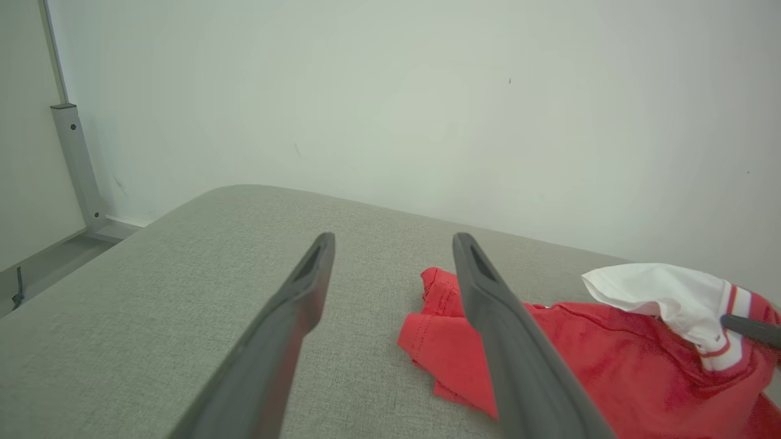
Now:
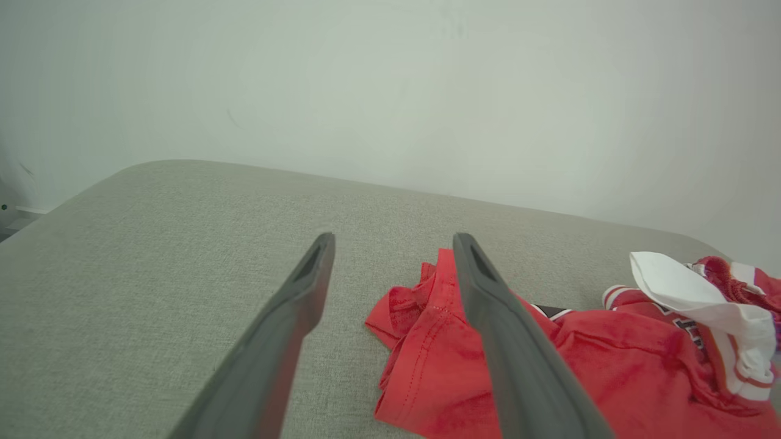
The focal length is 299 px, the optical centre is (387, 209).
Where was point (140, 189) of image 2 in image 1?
[229, 209]
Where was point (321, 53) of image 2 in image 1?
[382, 97]
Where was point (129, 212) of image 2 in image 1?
[222, 227]
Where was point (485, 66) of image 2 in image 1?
[532, 111]
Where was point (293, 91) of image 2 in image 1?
[354, 129]
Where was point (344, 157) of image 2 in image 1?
[394, 188]
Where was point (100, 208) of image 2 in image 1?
[198, 223]
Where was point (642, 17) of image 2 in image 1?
[689, 68]
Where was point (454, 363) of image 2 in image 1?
hidden
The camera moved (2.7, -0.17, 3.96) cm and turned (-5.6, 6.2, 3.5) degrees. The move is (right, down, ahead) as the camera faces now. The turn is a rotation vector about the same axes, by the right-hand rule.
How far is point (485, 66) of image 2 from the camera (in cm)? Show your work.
In image 1: (532, 111)
Lens distortion: small
With the camera's turn undone = (532, 111) rotated by (5.6, -6.2, -3.5) degrees = (492, 75)
Shift in y = 75 - 66 = 9 px, too small to triangulate
Estimated depth ≈ 52.5 cm
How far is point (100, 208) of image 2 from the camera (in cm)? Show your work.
In image 1: (198, 223)
Lens distortion: too large to triangulate
Estimated depth ≈ 29.7 cm
